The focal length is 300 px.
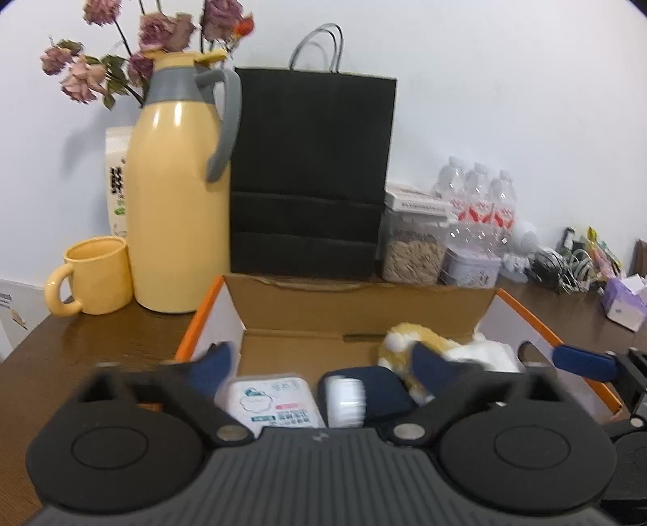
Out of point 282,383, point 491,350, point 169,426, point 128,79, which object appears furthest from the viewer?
point 128,79

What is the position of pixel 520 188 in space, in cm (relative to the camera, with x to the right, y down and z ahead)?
(46.1, -18.9, 57.2)

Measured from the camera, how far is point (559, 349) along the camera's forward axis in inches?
6.49

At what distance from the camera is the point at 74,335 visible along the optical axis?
0.872 feet

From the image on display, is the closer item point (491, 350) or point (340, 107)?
point (491, 350)

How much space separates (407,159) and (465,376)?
53.6cm

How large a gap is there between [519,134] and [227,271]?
661 millimetres

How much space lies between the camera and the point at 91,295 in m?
0.299

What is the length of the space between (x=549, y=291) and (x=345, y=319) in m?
0.530

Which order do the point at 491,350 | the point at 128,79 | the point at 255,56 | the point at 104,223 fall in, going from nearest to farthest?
the point at 491,350
the point at 128,79
the point at 255,56
the point at 104,223

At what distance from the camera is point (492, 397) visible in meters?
0.078

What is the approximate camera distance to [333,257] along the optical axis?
484mm

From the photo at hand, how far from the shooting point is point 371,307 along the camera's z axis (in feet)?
1.070

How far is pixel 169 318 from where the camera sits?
1.096 feet

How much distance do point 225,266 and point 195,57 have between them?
0.879ft

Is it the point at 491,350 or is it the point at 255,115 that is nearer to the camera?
the point at 491,350

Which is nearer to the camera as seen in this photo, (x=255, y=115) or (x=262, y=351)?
(x=262, y=351)

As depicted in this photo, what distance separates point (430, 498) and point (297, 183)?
0.446m

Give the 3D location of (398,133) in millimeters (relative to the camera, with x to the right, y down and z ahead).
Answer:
(148, -261, 524)

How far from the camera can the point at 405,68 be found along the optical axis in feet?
1.545

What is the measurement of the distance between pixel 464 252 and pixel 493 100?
0.348 m

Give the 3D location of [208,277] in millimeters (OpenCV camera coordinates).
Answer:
(-140, 9, 354)

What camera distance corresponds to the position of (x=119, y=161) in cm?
34.4
